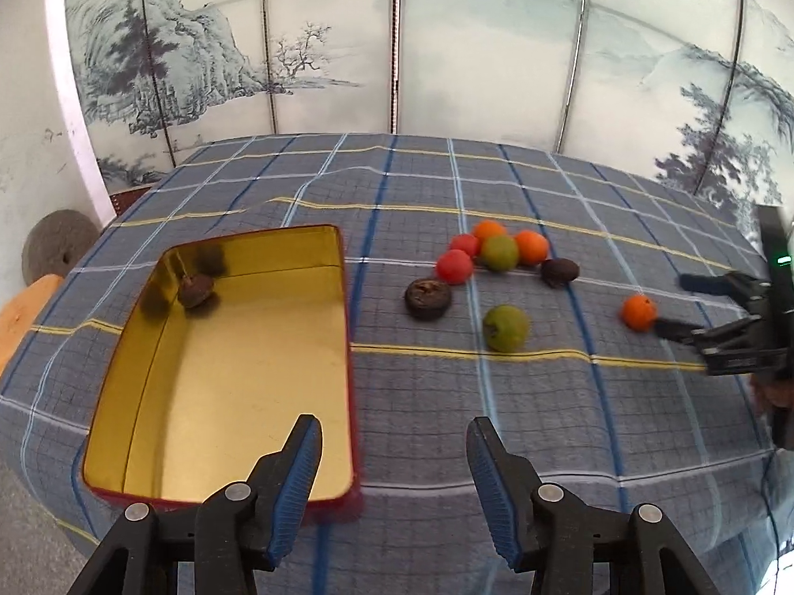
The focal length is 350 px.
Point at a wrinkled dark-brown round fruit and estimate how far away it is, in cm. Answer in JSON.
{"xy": [426, 298], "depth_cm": 28.2}
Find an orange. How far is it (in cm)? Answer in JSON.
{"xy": [533, 246], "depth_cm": 32.3}
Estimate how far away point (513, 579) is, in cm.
15.8
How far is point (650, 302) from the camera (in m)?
0.284
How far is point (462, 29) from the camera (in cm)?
66.1
